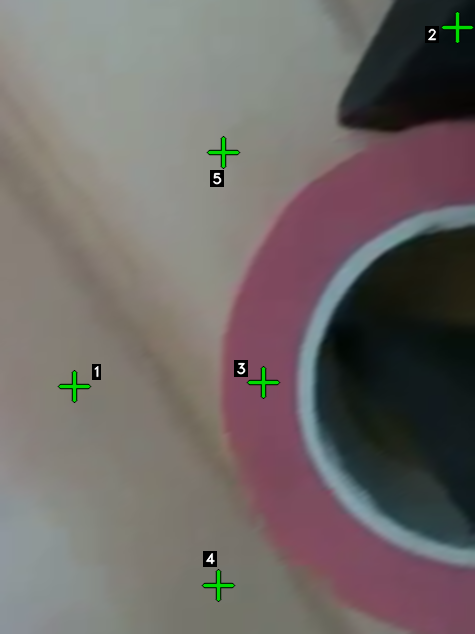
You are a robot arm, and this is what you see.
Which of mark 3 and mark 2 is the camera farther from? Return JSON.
{"result": "mark 3"}
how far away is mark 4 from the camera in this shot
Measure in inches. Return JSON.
{"result_in": 4.9}
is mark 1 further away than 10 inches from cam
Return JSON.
{"result": false}
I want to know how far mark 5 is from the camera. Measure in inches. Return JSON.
{"result_in": 4.6}
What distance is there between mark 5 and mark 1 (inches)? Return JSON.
{"result_in": 1.8}
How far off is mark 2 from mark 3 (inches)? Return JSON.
{"result_in": 1.8}
